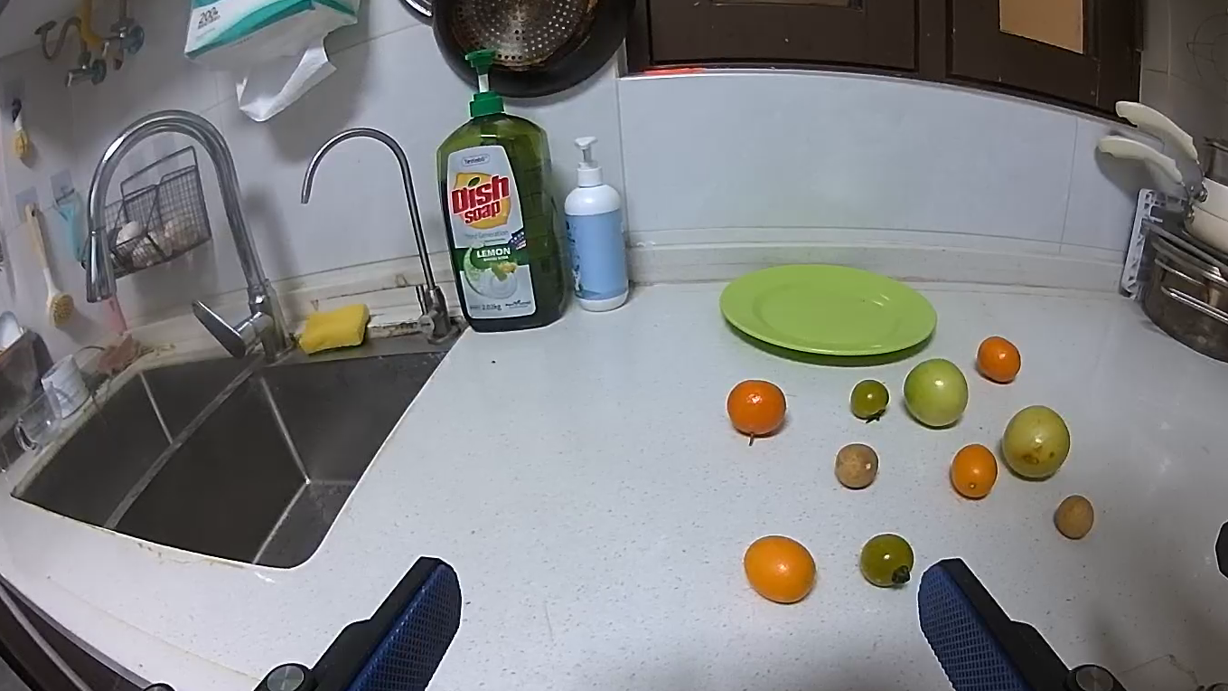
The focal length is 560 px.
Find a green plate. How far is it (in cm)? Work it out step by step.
Pixel: (829, 310)
Opposite edges: (721, 298), (935, 322)
Apparent size = sqrt((935 - 721)^2 + (322 - 298)^2) = 215 px
Real size: about 21.9 cm
Distance = focal length * real size / apparent size = 560 * 21.9 / 215 = 57.0 cm
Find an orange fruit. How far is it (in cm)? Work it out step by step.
Pixel: (778, 563)
Opposite edges: (743, 560), (814, 577)
Apparent size = sqrt((814 - 743)^2 + (577 - 560)^2) = 73 px
Real size: about 3.7 cm
Distance = focal length * real size / apparent size = 560 * 3.7 / 73 = 28.4 cm
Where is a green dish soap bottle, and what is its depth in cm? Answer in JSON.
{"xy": [502, 221], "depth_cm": 50.1}
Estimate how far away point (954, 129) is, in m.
0.559
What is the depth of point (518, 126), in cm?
48.0
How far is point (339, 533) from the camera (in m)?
0.318
